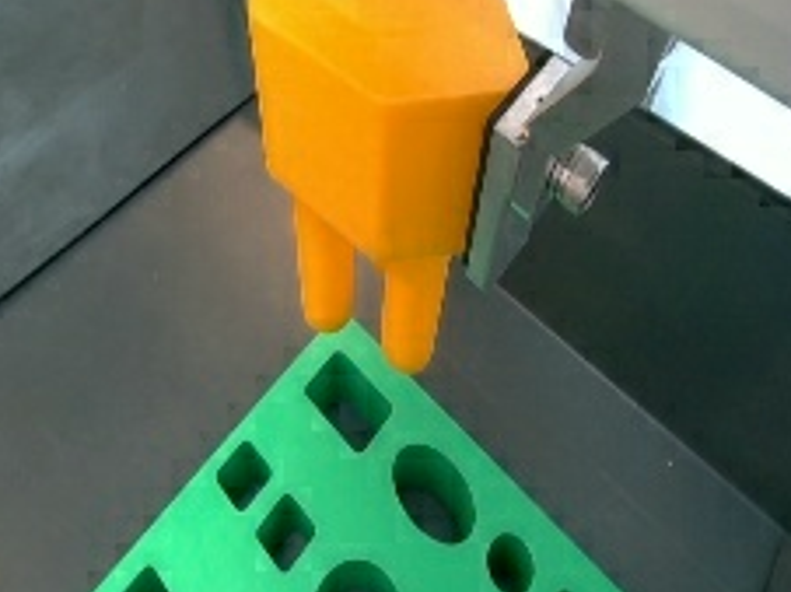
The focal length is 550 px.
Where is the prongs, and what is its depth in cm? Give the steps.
Pixel: (407, 299)
Edges: (384, 308), (439, 316)
Size in the image = √((439 − 384)² + (316 − 308)²) = 56 px
Physical size ≈ 1.7 cm
Distance from the camera = focal length × physical size / size in the image = 550 × 1.7 / 56 = 16.7 cm
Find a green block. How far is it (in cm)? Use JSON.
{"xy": [194, 534], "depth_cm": 32.1}
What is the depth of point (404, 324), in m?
0.17
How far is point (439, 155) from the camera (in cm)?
11.8
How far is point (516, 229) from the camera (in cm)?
12.3
